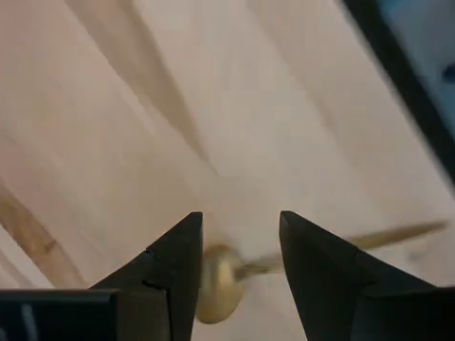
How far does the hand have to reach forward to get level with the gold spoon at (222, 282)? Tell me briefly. The approach depth from the fingertips to the gold spoon at (222, 282) is about 5.0 centimeters.
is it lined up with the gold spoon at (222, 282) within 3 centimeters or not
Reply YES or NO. NO.
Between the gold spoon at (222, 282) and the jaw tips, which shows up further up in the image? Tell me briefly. The jaw tips are further up in the image.
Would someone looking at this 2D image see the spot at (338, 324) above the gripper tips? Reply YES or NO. NO.
